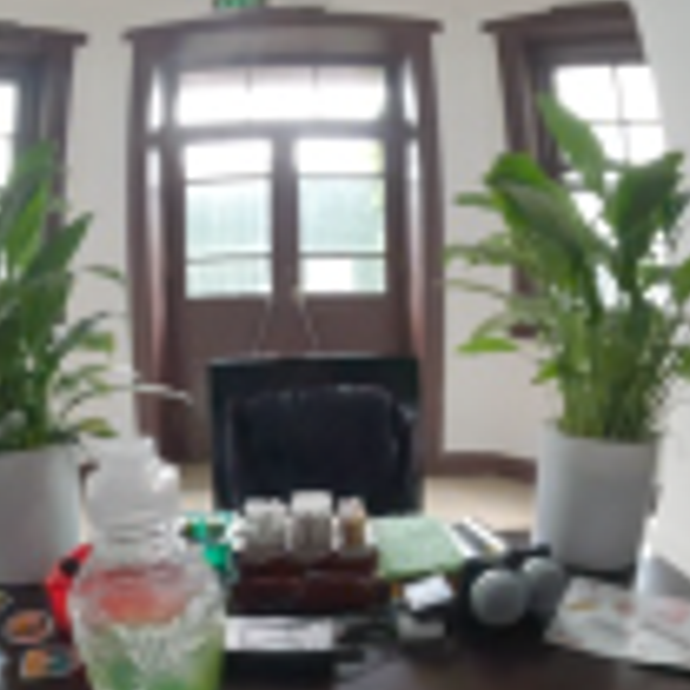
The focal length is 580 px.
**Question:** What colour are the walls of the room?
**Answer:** The walls are white.

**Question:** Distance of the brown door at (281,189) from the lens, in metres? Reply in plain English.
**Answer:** The brown door at (281,189) appears at a camera distance of 3.65 meters.

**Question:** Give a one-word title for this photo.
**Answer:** Office

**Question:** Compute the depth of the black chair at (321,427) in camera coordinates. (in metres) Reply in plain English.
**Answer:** From where the picture was taken, the black chair at (321,427) is about 1.09 meters away.

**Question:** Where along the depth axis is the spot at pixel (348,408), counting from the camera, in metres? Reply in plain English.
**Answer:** The z-distance from the camera to the spot at pixel (348,408) is 1.09 meters.

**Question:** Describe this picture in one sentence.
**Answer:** A cluttered dark desk stands in front of a black chair, with a leafy potted plant on each side and a brown double door with glass panes behind.

